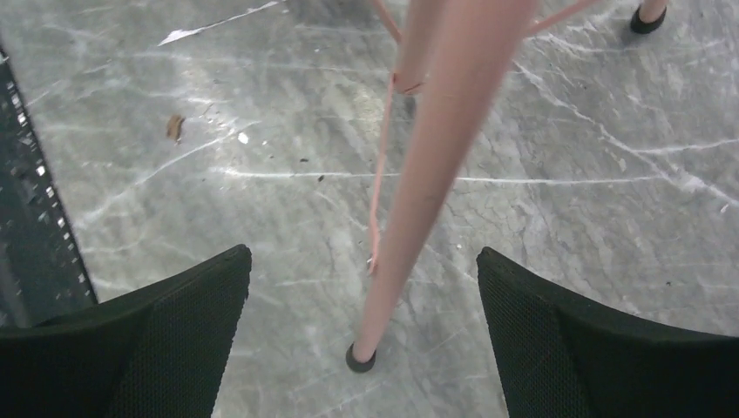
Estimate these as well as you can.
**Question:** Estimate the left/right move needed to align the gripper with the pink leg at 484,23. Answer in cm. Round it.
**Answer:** right: 2

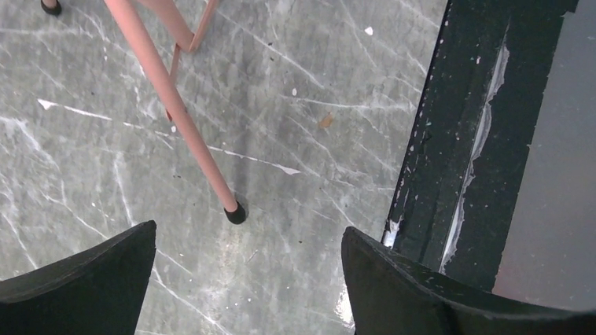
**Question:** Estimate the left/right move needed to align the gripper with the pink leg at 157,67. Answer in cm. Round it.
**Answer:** left: 6

